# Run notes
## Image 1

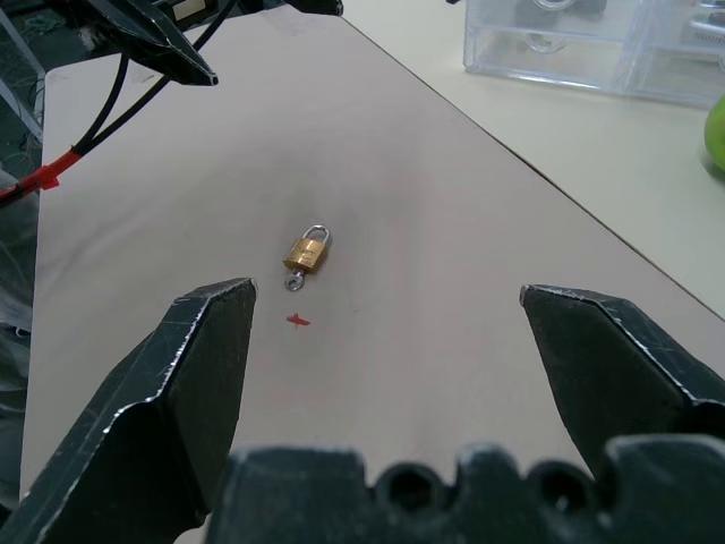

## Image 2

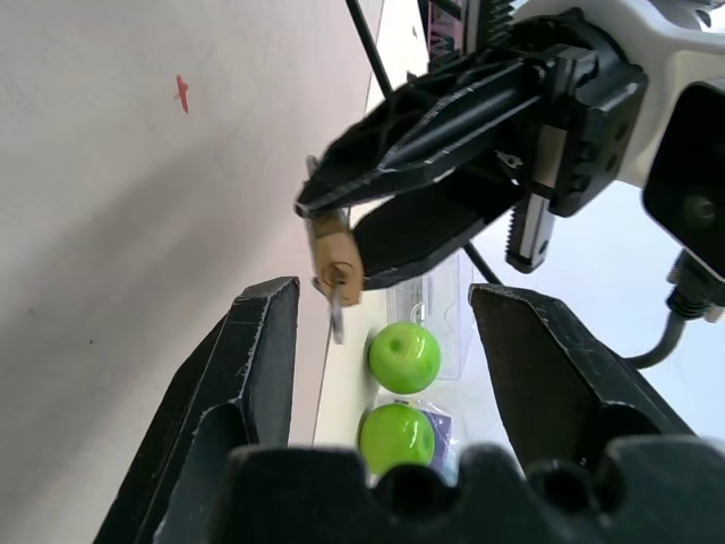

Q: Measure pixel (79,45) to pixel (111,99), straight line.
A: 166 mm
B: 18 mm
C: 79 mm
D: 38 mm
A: B
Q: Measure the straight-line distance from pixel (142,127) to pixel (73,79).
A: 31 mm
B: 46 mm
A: A
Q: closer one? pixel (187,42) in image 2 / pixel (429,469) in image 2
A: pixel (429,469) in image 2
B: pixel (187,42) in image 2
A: A
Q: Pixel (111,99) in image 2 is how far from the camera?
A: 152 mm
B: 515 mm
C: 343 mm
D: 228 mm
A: A
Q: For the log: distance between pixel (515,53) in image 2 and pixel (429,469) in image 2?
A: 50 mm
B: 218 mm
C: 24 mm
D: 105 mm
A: D
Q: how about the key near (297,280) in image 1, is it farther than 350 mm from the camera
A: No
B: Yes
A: A
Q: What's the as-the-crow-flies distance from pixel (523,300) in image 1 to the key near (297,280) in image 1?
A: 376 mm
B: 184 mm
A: B
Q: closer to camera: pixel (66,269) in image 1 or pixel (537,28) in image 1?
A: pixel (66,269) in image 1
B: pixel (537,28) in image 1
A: A
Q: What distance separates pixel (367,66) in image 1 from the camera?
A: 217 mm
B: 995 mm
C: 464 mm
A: C
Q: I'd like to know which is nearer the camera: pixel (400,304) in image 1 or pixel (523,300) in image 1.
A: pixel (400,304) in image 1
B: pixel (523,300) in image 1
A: B
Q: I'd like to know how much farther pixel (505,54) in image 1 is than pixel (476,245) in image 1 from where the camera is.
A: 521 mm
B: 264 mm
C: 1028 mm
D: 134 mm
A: D
